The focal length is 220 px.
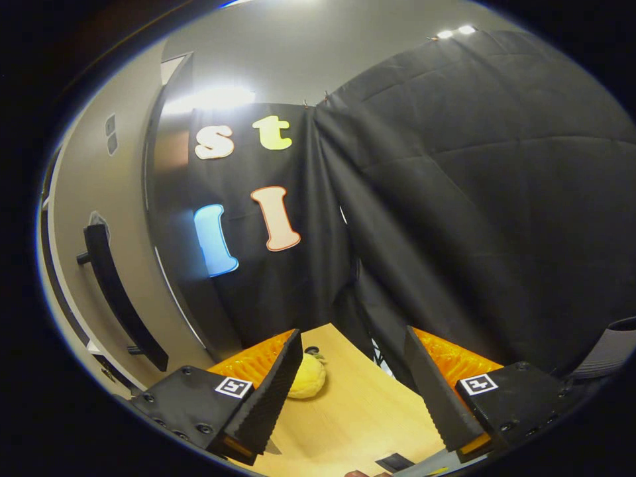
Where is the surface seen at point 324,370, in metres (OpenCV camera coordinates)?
(0.001, 0.449, 0.522)

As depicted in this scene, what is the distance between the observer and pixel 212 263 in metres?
0.745

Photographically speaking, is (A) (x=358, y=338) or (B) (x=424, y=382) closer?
(B) (x=424, y=382)

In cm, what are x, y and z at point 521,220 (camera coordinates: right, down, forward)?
(51.8, -5.8, 35.6)

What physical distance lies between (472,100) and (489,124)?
11.7 cm

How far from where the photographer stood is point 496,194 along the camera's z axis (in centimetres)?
40.9

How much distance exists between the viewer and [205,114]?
792mm

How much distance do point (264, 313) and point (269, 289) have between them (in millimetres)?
125

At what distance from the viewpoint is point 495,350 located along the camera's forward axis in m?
0.405

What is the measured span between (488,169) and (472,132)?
0.141m

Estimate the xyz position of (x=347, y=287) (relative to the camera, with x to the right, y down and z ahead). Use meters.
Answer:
(0.143, 0.276, 1.024)

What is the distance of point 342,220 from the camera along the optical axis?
1.031 m

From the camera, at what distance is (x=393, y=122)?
0.665m

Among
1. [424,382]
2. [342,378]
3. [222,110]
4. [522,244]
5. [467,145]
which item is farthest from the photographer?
[222,110]

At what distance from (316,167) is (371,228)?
19.76 inches

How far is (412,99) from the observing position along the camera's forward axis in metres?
0.566

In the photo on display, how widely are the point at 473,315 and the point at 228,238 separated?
0.937 metres

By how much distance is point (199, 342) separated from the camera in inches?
12.38

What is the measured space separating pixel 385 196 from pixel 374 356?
3.166 feet

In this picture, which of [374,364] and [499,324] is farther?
[374,364]

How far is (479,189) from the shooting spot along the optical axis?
45.3 centimetres

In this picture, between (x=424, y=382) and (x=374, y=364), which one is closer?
(x=424, y=382)

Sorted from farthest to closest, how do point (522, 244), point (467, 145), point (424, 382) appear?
point (467, 145) → point (522, 244) → point (424, 382)
